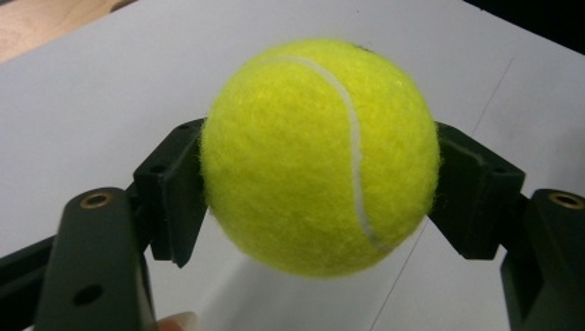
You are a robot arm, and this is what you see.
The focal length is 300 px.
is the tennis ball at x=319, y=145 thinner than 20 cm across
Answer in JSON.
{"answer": true}
